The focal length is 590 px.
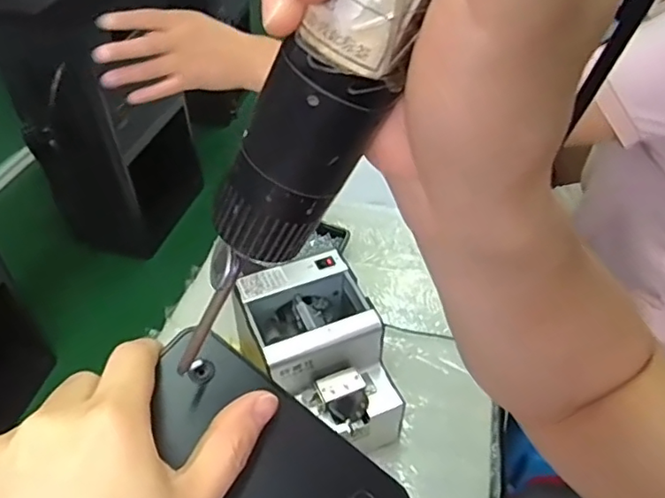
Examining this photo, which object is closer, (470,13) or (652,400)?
(470,13)

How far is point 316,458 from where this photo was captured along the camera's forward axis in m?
0.26

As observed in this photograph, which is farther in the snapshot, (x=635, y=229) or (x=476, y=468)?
(x=635, y=229)

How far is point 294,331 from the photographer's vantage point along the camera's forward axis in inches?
27.61

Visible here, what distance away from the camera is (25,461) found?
0.20 m

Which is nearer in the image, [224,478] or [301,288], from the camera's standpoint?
[224,478]

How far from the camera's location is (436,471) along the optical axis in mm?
635

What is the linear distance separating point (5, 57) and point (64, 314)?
0.32m

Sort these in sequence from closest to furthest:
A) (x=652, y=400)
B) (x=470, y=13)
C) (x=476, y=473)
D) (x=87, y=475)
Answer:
(x=470, y=13) → (x=87, y=475) → (x=652, y=400) → (x=476, y=473)

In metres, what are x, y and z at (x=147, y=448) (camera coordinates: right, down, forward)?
(-0.068, 0.074, 0.217)

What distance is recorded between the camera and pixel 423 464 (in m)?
0.64

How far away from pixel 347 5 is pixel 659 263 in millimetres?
885

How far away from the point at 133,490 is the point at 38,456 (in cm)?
3.5

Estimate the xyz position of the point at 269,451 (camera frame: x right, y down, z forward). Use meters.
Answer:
(-0.028, 0.088, 0.258)

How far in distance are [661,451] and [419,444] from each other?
382 mm

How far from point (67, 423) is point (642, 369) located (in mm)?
275

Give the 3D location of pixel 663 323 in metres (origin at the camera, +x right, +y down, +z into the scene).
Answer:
(0.535, 0.120, 0.958)

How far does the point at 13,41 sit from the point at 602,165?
0.75 m

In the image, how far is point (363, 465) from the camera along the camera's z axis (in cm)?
26.5

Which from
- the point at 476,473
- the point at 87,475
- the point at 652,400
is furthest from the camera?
the point at 476,473

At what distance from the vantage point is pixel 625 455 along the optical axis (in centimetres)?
29.2

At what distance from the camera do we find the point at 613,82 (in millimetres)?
643

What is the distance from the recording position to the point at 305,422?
0.27 metres
